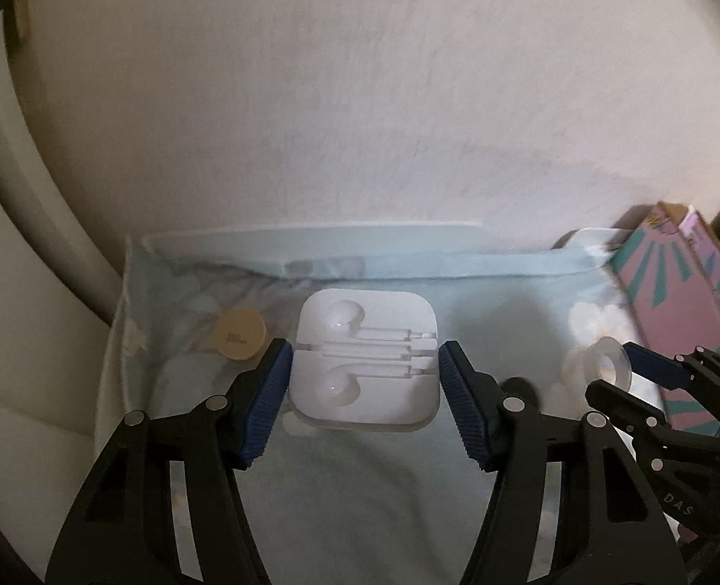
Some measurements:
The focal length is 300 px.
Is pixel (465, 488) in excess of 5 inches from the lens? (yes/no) yes
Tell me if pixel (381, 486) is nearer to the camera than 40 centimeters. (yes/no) yes
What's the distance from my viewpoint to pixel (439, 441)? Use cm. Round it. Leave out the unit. 20
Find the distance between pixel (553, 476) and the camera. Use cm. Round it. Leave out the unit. 18
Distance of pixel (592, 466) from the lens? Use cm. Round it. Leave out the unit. 5
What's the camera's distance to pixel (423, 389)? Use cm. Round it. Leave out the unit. 11
